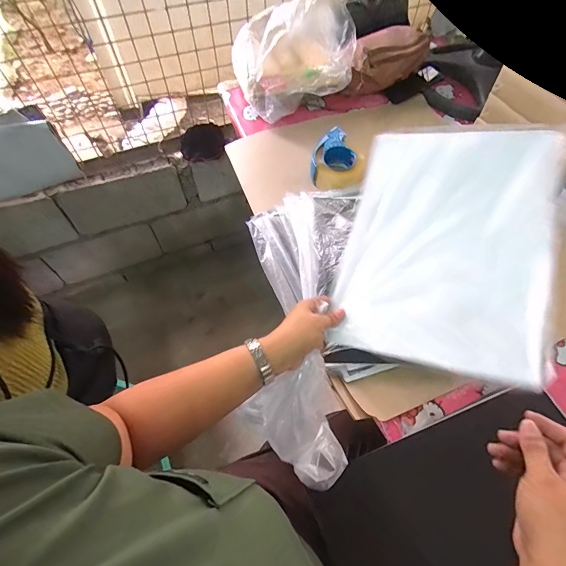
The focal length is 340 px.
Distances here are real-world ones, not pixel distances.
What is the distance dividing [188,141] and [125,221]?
0.377m

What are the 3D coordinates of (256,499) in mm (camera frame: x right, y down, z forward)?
(-20, 169, 263)

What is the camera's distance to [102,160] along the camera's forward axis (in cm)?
111.7

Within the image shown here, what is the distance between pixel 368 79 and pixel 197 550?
1.050m

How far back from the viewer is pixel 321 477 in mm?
435

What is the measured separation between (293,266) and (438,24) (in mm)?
1134

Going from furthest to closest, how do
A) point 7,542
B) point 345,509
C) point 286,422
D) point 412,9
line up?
point 412,9
point 345,509
point 286,422
point 7,542

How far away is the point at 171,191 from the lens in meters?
1.229

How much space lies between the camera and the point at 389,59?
0.907 meters

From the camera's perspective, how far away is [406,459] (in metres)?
0.516

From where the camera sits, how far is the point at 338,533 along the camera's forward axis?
0.485m

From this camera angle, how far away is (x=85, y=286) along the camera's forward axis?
52.86 inches

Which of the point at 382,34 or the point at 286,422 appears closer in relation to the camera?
the point at 286,422

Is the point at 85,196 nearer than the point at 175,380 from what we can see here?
No

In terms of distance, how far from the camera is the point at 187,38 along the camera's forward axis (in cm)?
94.8

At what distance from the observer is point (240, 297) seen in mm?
1335

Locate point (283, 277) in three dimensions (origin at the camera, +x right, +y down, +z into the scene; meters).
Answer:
(0.000, -0.010, 0.662)

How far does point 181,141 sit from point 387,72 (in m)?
0.694

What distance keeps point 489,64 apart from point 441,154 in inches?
27.01

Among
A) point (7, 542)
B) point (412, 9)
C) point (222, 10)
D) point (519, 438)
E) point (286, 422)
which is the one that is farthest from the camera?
point (412, 9)

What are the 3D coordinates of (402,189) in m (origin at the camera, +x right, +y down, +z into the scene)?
(0.189, -0.148, 0.534)

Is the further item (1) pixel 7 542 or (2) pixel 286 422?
(2) pixel 286 422

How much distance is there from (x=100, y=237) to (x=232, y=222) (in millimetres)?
512
